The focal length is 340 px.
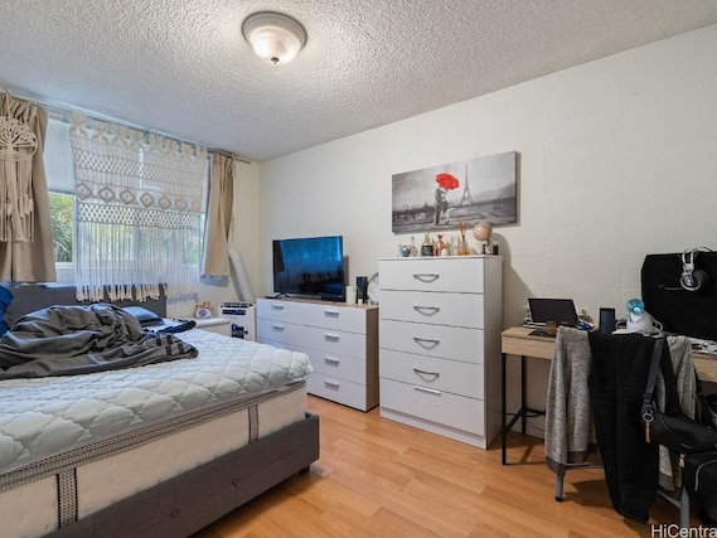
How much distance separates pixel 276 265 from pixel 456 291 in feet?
6.90

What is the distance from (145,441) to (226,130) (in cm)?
274

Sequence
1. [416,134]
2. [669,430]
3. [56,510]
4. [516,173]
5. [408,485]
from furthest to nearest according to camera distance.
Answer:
[416,134]
[516,173]
[408,485]
[669,430]
[56,510]

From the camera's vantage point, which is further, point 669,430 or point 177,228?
point 177,228

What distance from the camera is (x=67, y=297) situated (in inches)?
103

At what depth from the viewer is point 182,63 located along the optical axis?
208 cm

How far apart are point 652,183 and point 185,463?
282cm

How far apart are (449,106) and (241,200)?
2523 millimetres

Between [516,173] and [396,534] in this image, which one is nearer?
[396,534]

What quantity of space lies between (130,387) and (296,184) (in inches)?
112

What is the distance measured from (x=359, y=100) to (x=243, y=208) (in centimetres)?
206

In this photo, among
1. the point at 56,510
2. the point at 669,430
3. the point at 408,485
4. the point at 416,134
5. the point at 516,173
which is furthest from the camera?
the point at 416,134

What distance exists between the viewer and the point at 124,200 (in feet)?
9.65

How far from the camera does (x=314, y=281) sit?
3.33 meters

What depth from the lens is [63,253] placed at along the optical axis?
2.71 m

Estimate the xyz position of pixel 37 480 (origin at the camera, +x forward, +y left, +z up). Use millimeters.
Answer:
(1047, 1017, -669)

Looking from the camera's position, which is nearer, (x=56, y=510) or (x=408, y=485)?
(x=56, y=510)

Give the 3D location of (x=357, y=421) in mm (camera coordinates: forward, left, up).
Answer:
(2587, 13, -1166)

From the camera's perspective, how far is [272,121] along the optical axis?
2968 mm

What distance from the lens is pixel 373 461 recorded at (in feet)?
6.67

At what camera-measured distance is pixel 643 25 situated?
184 cm

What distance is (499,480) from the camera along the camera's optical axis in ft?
6.12

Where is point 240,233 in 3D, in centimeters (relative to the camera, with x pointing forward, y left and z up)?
(400, 142, 42)
